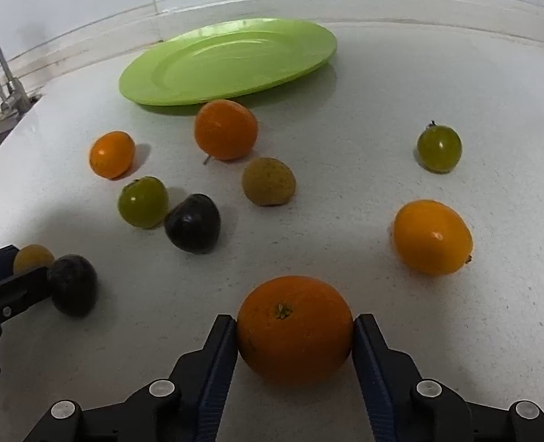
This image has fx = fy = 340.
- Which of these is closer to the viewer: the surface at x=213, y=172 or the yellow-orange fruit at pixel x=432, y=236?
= yellow-orange fruit at pixel x=432, y=236
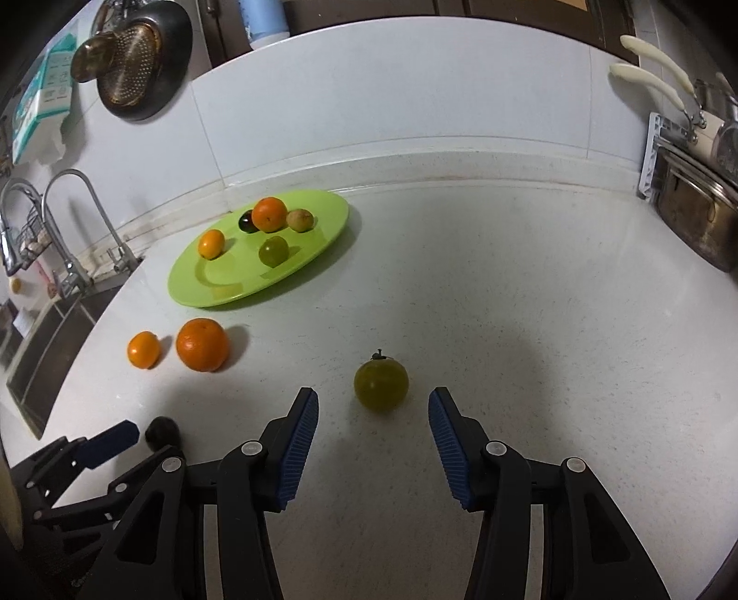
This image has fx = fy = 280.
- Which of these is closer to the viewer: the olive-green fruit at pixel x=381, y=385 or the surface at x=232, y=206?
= olive-green fruit at pixel x=381, y=385
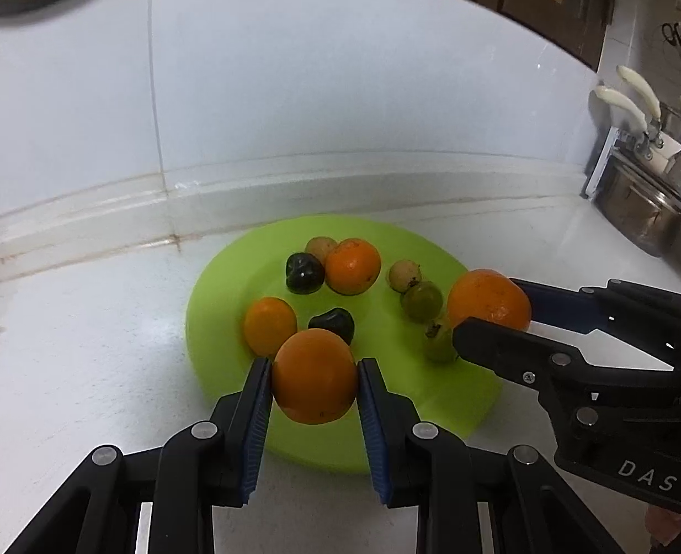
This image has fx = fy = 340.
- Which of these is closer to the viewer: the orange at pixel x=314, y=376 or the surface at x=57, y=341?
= orange at pixel x=314, y=376
